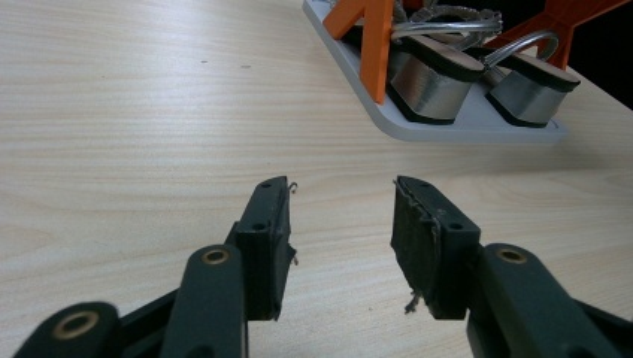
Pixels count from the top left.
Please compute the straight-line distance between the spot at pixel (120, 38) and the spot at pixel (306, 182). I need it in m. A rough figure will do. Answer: 0.19m or so.
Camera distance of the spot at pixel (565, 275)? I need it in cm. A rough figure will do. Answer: Looks like 21cm.
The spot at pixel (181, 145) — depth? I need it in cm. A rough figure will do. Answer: 19cm or so.
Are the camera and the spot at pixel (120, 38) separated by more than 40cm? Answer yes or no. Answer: No.
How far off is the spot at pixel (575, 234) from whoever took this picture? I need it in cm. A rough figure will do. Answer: Its depth is about 25cm.
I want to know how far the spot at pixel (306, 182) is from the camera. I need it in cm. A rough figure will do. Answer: Approximately 20cm.
